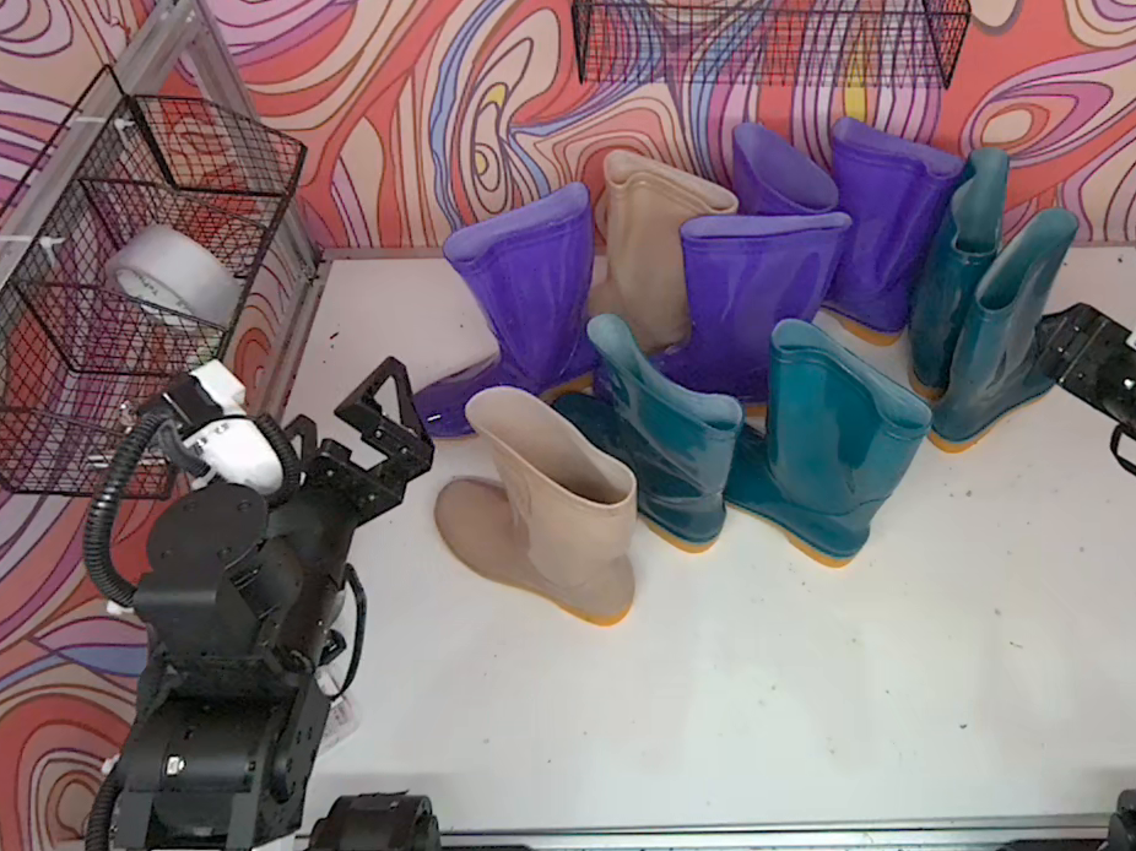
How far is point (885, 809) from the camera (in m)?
0.802
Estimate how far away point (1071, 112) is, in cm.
111.6
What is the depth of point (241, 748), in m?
0.437
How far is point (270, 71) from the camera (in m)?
1.040
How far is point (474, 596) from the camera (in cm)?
92.1
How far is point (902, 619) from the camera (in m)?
0.912
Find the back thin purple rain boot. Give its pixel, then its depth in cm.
(772, 173), 98.2 cm
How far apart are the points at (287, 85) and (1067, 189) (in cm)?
99.5
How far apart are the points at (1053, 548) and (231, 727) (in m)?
0.791
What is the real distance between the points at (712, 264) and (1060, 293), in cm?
36.6
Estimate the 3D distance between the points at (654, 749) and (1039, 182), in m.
0.846
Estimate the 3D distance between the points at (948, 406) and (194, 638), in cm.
74.9
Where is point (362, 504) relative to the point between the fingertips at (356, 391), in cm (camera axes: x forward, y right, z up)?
-7.1, 3.1, -6.7
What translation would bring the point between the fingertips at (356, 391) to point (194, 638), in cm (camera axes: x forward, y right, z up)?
-20.4, -0.1, -10.7
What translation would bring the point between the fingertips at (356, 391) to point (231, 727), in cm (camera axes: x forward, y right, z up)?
-19.6, 1.2, -15.4
